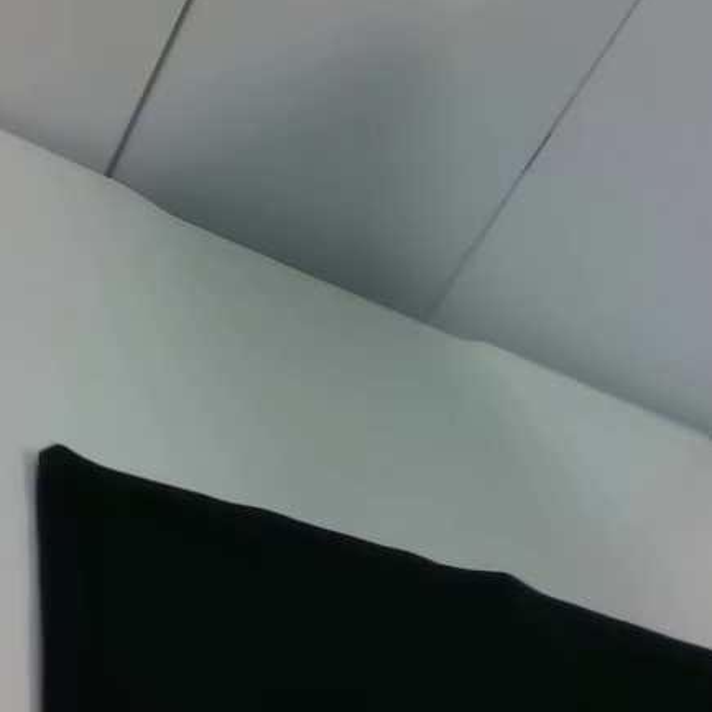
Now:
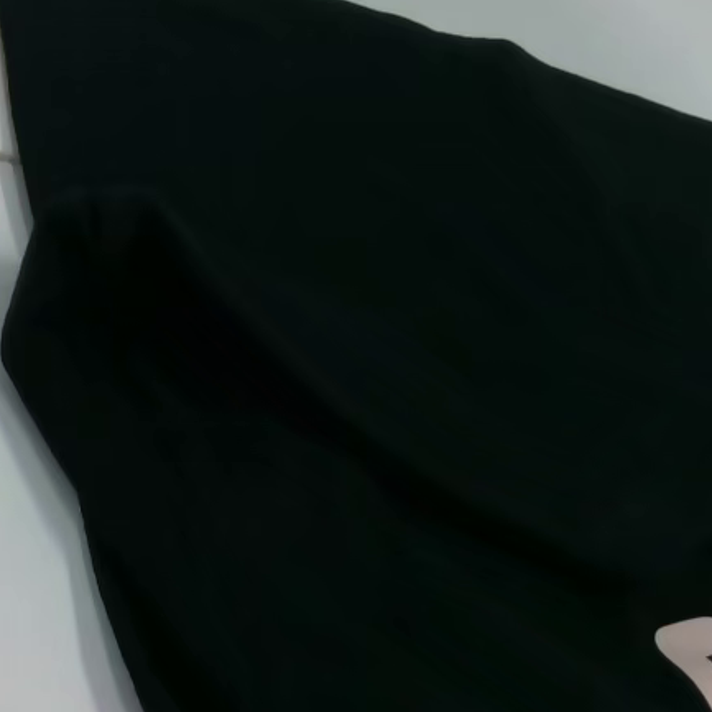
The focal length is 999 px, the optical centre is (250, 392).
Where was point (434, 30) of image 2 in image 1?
[437, 563]
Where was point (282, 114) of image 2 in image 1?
[300, 678]
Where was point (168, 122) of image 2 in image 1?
[192, 701]
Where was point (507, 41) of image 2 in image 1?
[506, 574]
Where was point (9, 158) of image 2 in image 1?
out of view
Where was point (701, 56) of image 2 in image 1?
[693, 567]
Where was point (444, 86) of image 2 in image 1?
[454, 628]
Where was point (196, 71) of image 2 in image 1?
[221, 634]
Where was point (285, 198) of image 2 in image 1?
out of view
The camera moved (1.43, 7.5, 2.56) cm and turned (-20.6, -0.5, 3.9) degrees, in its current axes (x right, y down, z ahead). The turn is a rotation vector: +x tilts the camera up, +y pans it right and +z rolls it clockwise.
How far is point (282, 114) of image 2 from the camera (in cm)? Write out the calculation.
In image 1: (300, 678)
Lens distortion: small
Corrected for the turn = (300, 678) rotated by (20.6, 0.5, -3.9) degrees = (314, 307)
Shift in y = 307 − 114 = 193 px
Pixels from centre = 307 − 392 = -85 px
Depth = (focal length × move down − pixels from centre × move ahead) / shift = (999 × 7.5 − (-85) × 2.56) / 193 = (7492.5 − (-217.6)) / 193 = 7710.1 / 193 = 39.9 cm
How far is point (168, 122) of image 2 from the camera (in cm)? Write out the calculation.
In image 1: (192, 701)
Lens distortion: small
Corrected for the turn = (192, 701) rotated by (20.6, 0.5, -3.9) degrees = (211, 335)
Shift in y = 335 − 122 = 213 px
Pixels from centre = 335 − 392 = -57 px
Depth = (focal length × move down − pixels from centre × move ahead) / shift = (999 × 7.5 − (-57) × 2.56) / 213 = (7492.5 − (-145.92)) / 213 = 7638.42 / 213 = 35.9 cm
